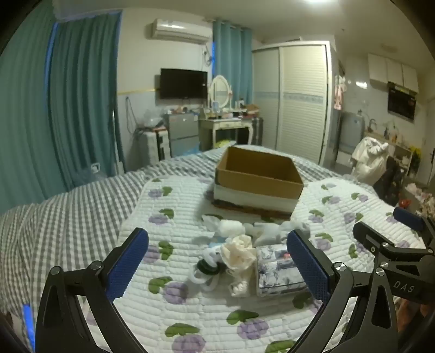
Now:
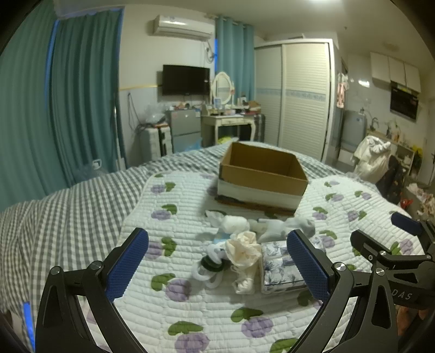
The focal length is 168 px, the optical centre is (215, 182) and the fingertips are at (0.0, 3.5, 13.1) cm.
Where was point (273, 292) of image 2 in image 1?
[268, 295]
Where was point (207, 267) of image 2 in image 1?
[203, 271]
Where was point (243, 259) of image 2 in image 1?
[239, 262]
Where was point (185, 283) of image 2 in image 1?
[182, 286]
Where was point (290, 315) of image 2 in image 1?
[285, 318]
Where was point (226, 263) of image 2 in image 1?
[222, 266]
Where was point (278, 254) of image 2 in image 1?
[273, 257]
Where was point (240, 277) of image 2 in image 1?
[236, 280]
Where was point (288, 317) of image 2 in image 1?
[283, 319]
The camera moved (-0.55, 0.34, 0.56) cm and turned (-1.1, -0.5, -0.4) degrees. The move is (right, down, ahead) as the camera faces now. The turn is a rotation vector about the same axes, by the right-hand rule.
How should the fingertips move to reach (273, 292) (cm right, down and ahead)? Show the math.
Same point in image 1: (268, 295)
Lens distortion: too large to triangulate
Depth: about 20.6 cm
Right of the camera: about 8.9 cm
Down from the camera: about 16.9 cm
From the fingertips = (right, down, depth) - fingertips = (8.9, 16.9, 20.6) - (0.0, 3.5, 13.1) = (8.9, 13.4, 7.5) cm
Would closing now pinch that exact spot? no
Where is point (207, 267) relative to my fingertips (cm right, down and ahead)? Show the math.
Same point in image 1: (203, 271)
Lens distortion: too large to triangulate
Depth: about 25.2 cm
Right of the camera: about -1.3 cm
Down from the camera: about 14.0 cm
From the fingertips = (right, down, depth) - fingertips = (-1.3, 14.0, 25.2) - (0.0, 3.5, 13.1) = (-1.3, 10.5, 12.1) cm
Would closing now pinch that exact spot? no
